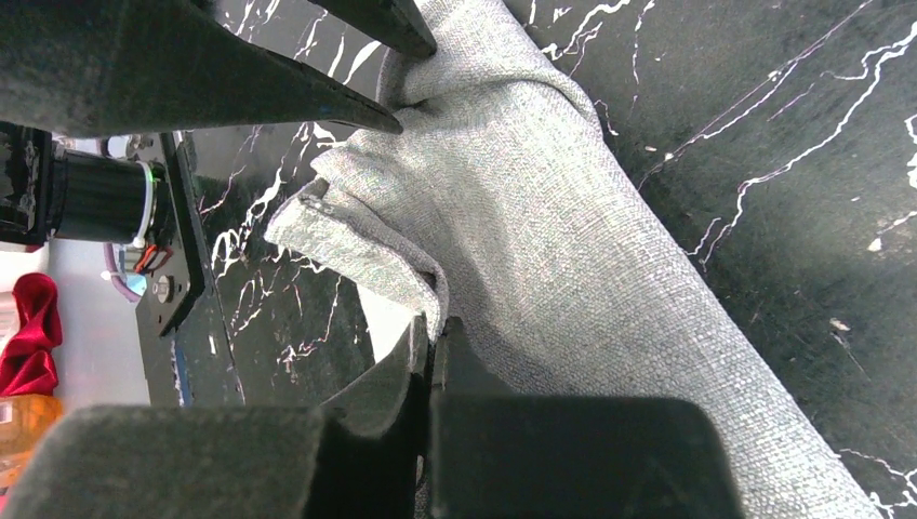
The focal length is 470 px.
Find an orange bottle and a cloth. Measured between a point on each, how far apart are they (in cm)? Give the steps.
Orange bottle: pixel (29, 411), depth ≈ 49.5 cm
Cloth: pixel (27, 362), depth ≈ 52.3 cm
Offset in the image plane ≈ 5.4 cm
Depth offset = 52.3 - 49.5 = 2.8 cm
Straight-line distance = √(offset in the image plane² + depth offset²) = √(5.4² + 2.8²) = 6.1 cm
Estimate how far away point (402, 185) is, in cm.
15.8
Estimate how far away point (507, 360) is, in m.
0.137
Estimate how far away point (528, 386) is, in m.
0.133
